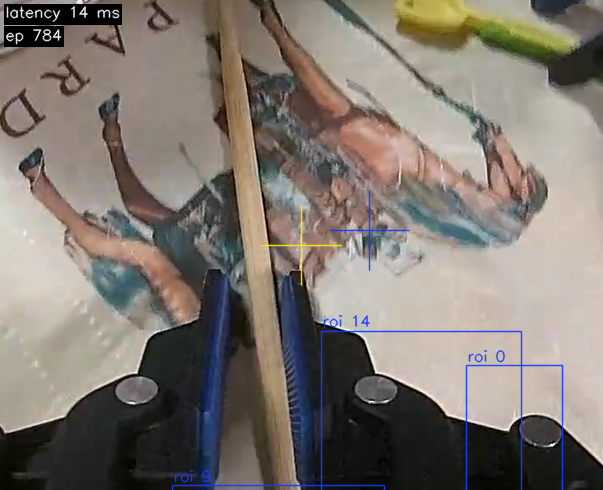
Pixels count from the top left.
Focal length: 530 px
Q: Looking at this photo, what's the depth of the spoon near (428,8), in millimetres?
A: Roughly 154 millimeters.
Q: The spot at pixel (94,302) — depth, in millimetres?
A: Depth: 125 millimeters.
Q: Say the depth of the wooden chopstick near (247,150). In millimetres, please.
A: Roughly 134 millimeters.
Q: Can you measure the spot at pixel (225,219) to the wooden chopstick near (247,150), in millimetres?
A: approx 19 millimeters
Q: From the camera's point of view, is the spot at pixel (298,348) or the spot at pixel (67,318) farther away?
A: Probably the spot at pixel (67,318).
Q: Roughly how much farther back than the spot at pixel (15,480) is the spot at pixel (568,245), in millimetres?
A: About 78 millimeters.
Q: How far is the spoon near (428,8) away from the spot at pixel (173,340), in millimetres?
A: Approximately 126 millimeters.
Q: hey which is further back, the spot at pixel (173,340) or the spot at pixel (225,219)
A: That would be the spot at pixel (225,219).
